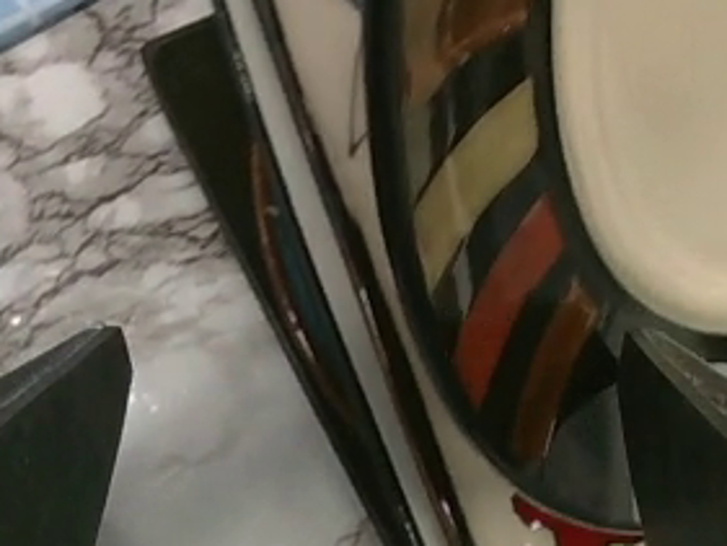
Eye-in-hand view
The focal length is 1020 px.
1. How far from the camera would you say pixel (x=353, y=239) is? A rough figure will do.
24 cm
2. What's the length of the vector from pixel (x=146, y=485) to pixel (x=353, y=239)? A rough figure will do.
9 cm
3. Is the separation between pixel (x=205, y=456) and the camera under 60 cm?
yes
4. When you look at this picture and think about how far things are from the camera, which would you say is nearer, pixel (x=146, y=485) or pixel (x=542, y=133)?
pixel (x=542, y=133)
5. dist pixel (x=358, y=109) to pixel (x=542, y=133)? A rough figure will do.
13 cm
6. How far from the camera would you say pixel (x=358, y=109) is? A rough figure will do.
25 cm
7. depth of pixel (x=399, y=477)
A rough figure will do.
24 cm
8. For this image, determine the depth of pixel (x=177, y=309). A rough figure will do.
29 cm
